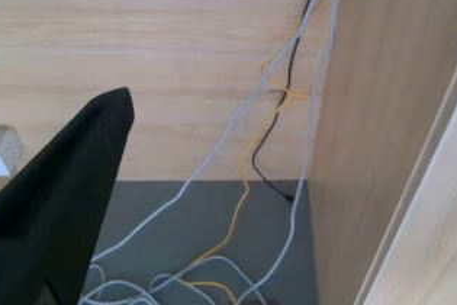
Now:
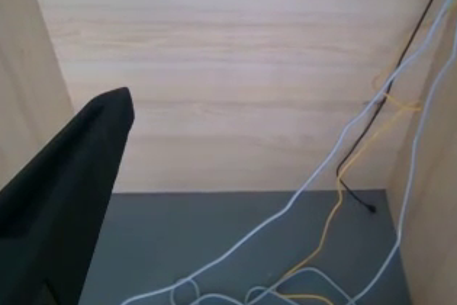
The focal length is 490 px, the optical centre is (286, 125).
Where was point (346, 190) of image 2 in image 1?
[261, 180]
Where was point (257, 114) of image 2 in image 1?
[162, 101]
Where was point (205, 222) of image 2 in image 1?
[120, 210]
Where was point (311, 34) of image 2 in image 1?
[200, 20]
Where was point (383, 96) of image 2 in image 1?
[285, 83]
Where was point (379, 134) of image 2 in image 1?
[289, 123]
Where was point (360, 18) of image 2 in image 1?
[247, 4]
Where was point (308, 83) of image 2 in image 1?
[207, 70]
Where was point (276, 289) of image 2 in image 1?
[181, 277]
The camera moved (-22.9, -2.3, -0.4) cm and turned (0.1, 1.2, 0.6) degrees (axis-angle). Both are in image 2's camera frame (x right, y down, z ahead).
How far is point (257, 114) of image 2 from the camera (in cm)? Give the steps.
Match in image 1: (162, 101)
Lens distortion: small
With the camera's turn undone = (162, 101) rotated by (-0.1, -1.2, -0.6) degrees = (151, 103)
Disparity in x = 151 - 257 = -106 px
Pixels from centre = 151 - 286 = -135 px
Depth = (focal length × move right - pixels from centre × move ahead) / disparity = (490 × (-22.9) - (-135) × (-0.4)) / (-106) = (-11221 - 54) / (-106) = -11275 / (-106) = 106.4 cm
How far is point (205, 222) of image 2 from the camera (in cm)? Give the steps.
Match in image 1: (120, 210)
Lens distortion: small
With the camera's turn undone = (120, 210) rotated by (-0.1, -1.2, -0.6) degrees = (109, 213)
Disparity in x = 109 - 205 = -96 px
Pixels from centre = 109 - 286 = -177 px
Depth = (focal length × move right - pixels from centre × move ahead) / disparity = (490 × (-22.9) - (-177) × (-0.4)) / (-96) = (-11221 - 70.8) / (-96) = -11291.8 / (-96) = 117.6 cm
